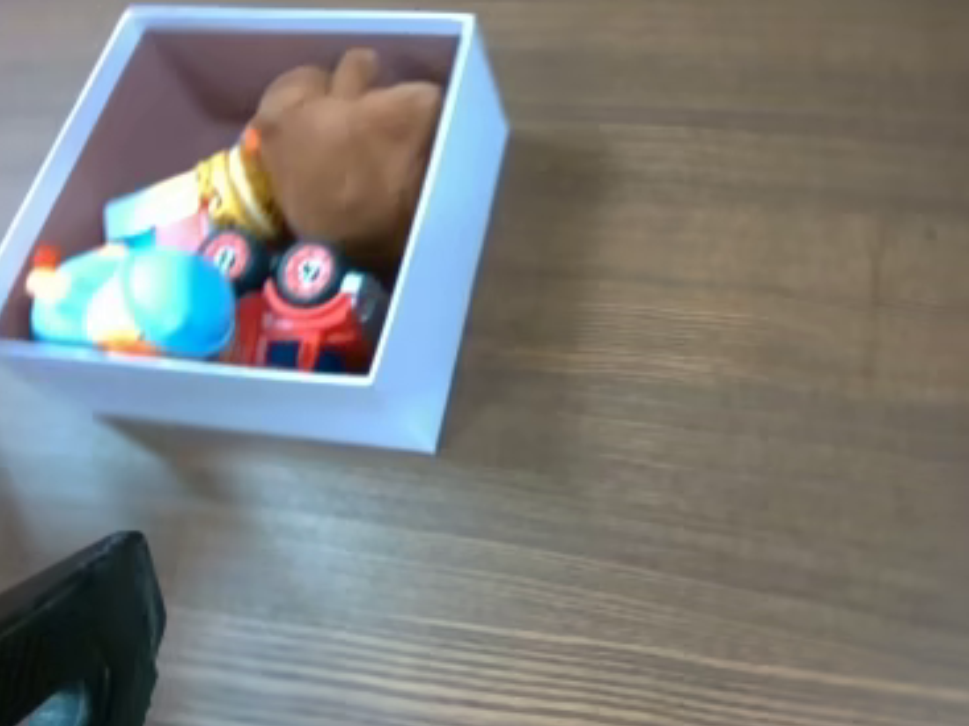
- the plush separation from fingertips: 34.1 centimeters
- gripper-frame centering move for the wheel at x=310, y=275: 12.7 centimeters to the left / 9.2 centimeters down
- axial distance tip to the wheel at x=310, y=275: 27.2 centimeters
